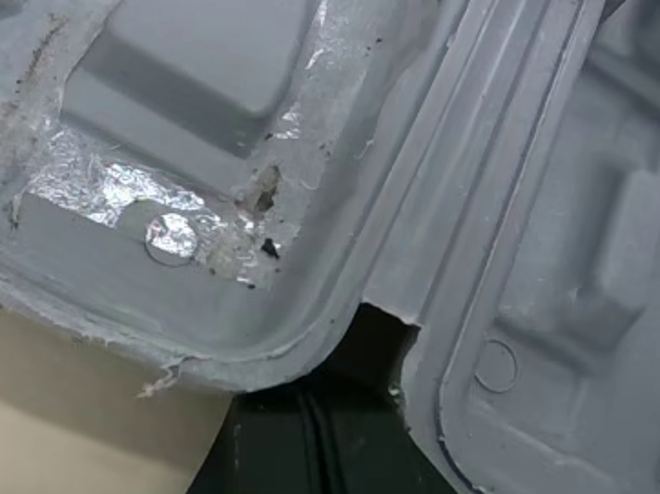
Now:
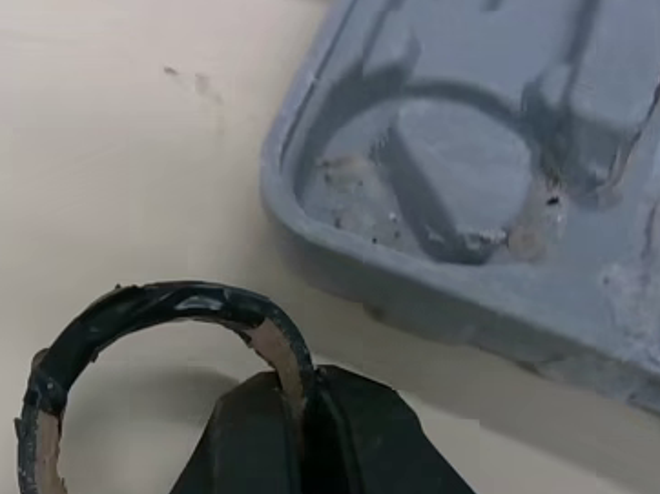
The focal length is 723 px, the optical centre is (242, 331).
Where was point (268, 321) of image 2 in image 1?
out of view
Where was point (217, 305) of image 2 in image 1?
out of view
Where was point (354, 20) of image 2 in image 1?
out of view
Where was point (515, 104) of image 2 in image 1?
out of view
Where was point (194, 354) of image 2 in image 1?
out of view
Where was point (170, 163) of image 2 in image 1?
out of view
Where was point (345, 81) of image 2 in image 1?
out of view
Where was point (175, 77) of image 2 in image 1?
out of view
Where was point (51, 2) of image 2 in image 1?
out of view
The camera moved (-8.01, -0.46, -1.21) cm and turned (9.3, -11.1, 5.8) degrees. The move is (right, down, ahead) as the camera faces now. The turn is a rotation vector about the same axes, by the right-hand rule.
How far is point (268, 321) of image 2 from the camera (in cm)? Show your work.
In image 1: out of view, so can't triangulate
Estimated depth ≈ 9.8 cm
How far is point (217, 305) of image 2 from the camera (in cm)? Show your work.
In image 1: out of view, so can't triangulate
Estimated depth ≈ 9.7 cm
